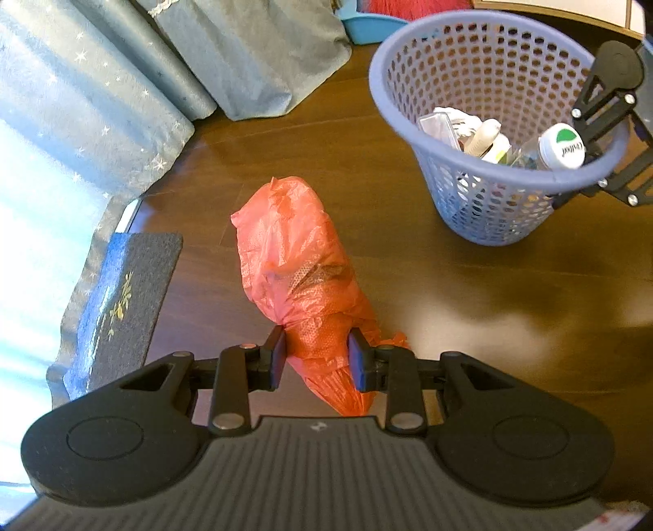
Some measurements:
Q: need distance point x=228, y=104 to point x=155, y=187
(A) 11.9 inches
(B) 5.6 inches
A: (A) 11.9 inches
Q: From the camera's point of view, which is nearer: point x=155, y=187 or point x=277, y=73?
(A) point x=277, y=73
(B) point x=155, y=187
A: (A) point x=277, y=73
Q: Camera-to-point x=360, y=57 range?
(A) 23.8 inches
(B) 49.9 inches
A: (A) 23.8 inches
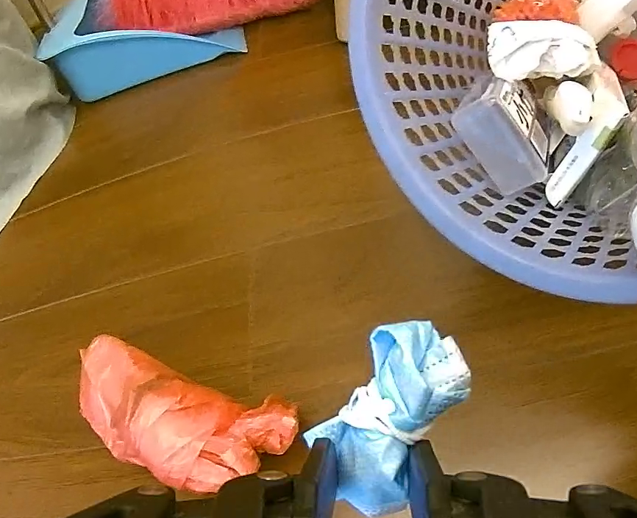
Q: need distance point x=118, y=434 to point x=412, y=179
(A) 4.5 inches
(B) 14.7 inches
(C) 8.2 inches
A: (C) 8.2 inches
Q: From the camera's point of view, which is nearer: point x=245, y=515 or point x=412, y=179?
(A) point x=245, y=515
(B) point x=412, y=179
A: (A) point x=245, y=515
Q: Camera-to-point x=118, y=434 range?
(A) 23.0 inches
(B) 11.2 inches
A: (B) 11.2 inches
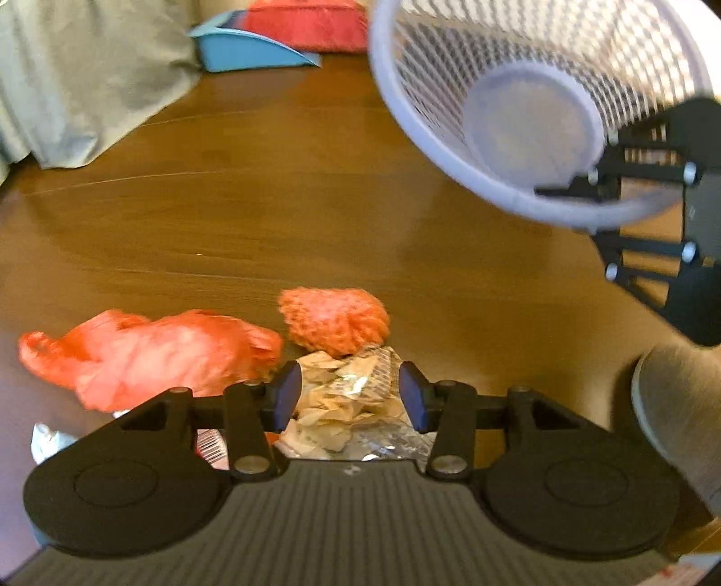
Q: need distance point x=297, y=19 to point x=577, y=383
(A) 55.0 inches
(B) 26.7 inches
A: (B) 26.7 inches
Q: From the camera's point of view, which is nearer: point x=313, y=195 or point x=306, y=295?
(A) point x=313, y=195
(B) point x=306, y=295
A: (B) point x=306, y=295
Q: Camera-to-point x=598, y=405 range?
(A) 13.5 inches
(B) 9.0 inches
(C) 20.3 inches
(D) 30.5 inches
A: (B) 9.0 inches
